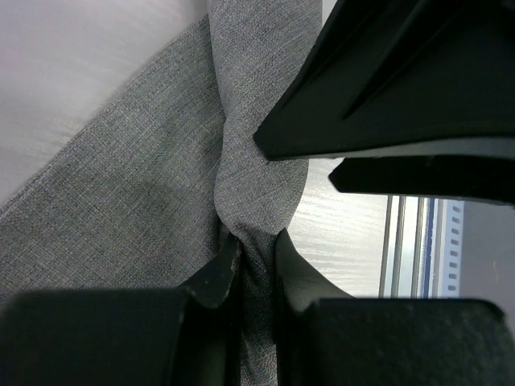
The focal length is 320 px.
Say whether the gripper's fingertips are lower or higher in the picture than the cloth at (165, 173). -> The gripper's fingertips are lower in the picture.
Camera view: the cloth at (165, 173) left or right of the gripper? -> In the photo, the cloth is found to the left of the gripper.
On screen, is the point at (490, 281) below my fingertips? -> Yes.
